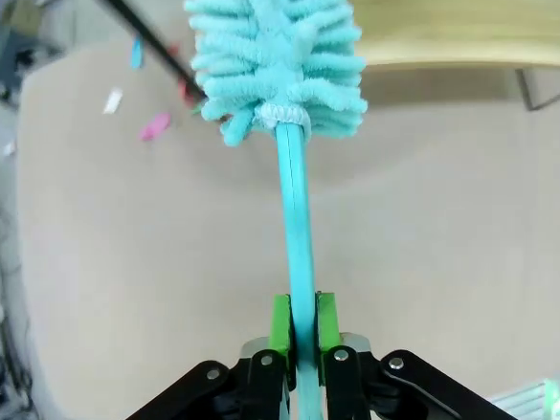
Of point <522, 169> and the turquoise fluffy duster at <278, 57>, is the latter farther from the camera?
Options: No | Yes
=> No
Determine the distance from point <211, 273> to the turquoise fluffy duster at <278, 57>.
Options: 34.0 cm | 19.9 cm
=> 34.0 cm
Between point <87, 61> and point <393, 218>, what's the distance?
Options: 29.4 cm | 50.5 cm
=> 50.5 cm
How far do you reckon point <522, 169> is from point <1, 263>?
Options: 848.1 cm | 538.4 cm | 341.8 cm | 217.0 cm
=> 217.0 cm
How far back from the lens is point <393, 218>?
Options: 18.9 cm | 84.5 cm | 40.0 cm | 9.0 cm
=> 40.0 cm
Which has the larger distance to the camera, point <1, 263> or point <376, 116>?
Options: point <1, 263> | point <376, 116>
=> point <1, 263>
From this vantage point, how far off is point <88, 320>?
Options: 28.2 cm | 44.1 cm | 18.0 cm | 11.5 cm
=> 44.1 cm
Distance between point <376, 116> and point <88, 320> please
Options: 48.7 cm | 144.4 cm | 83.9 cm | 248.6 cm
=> 48.7 cm
